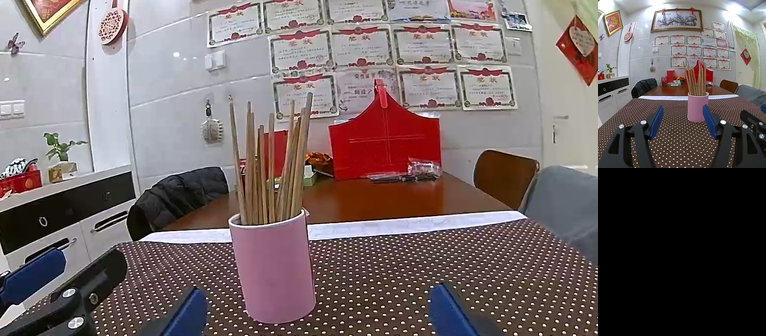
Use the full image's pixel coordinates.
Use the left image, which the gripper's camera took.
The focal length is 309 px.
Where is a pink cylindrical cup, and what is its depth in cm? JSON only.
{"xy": [274, 266], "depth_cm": 28.6}
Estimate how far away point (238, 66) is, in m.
1.263
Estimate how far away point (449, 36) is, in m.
1.115
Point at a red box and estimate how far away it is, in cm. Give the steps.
Location: (385, 145)
Edges: (329, 134), (439, 122)
Size in the image = √((439 − 329)² + (134 − 122)²) = 111 px
Actual size ≈ 40.4 cm
Distance from the camera = focal length × actual size ÷ size in the image = 309 × 40.4 ÷ 111 = 112.5 cm
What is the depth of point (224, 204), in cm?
88.5
